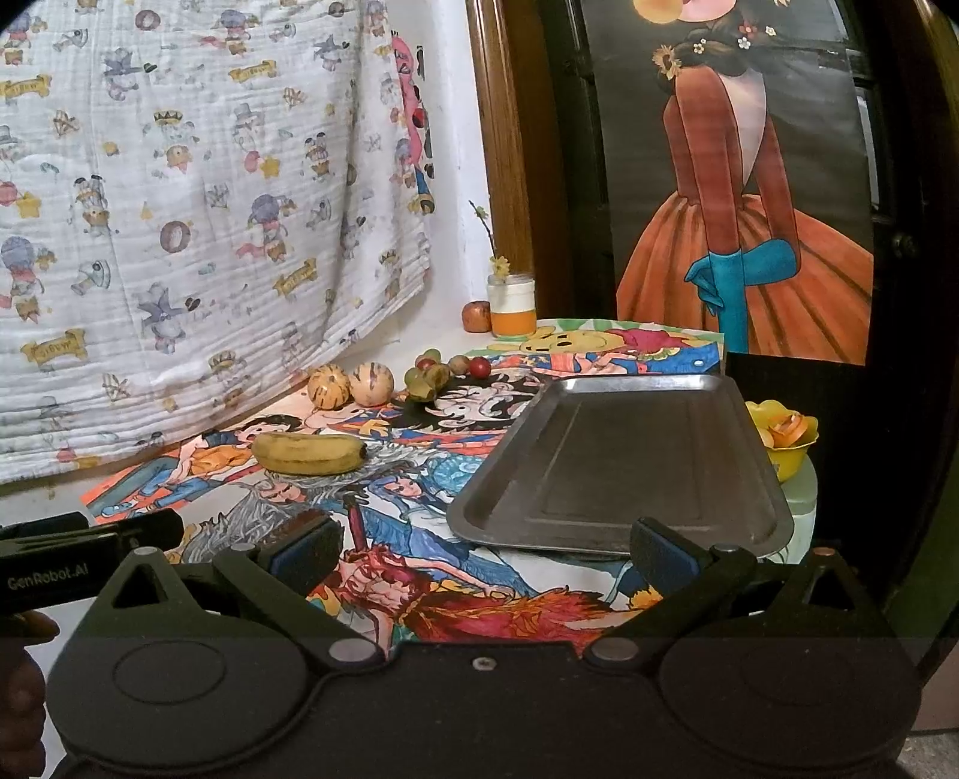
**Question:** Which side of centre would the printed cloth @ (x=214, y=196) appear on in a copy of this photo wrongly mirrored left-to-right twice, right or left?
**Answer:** left

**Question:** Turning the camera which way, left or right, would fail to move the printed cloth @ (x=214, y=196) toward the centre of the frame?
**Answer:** right

